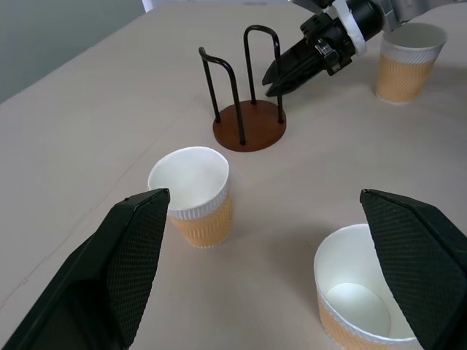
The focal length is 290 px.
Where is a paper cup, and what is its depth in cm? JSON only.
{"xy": [406, 62], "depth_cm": 34.6}
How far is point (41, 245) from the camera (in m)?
0.34
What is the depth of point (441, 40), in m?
0.34
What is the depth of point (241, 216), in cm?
31.9
